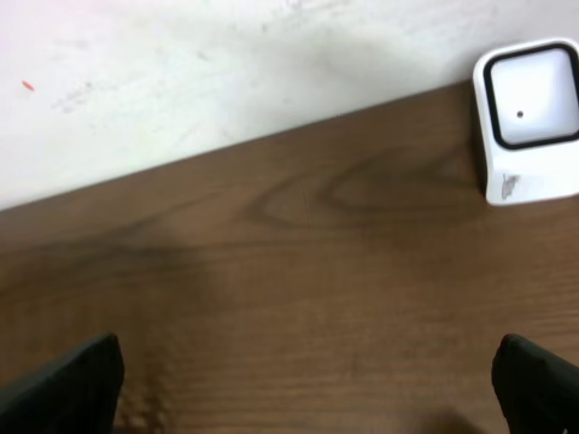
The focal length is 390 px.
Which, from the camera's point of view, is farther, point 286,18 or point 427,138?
point 427,138

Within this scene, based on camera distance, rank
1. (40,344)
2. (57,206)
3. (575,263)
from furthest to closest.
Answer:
(57,206)
(40,344)
(575,263)

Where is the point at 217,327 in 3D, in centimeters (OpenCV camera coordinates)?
(-7.5, 11.6, 41.3)

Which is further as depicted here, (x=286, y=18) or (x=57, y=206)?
(x=57, y=206)

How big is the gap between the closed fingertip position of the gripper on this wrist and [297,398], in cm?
29.7

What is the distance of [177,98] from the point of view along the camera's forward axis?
43.0 cm

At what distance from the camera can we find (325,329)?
0.376 m

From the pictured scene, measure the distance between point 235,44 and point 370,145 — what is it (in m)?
0.178

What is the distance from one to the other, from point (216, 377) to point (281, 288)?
0.358 feet

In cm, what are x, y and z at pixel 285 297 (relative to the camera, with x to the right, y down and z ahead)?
(-0.4, 8.2, 40.2)

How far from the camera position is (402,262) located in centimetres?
37.6

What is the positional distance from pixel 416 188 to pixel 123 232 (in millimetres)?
362

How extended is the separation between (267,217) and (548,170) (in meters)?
0.275

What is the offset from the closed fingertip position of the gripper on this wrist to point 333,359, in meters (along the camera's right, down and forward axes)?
(0.039, 0.099, 0.268)

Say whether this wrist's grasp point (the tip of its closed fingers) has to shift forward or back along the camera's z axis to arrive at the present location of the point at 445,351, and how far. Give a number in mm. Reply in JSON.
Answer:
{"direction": "forward", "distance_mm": 240}

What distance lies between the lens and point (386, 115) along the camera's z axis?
17.62 inches

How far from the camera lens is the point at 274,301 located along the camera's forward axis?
404 millimetres

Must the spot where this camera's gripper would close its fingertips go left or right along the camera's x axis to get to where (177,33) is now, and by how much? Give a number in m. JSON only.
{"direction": "left", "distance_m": 0.103}

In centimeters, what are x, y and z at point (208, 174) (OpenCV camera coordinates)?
(-10.2, -5.4, 49.9)

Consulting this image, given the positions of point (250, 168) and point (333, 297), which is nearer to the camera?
point (333, 297)

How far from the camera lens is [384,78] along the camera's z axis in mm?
425

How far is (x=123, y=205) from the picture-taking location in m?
0.524

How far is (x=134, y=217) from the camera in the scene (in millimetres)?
510

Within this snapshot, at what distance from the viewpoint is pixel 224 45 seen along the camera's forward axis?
0.371 m

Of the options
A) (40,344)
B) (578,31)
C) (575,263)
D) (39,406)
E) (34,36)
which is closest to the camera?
(39,406)

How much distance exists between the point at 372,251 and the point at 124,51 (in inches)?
11.94

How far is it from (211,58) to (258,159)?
13.4 cm
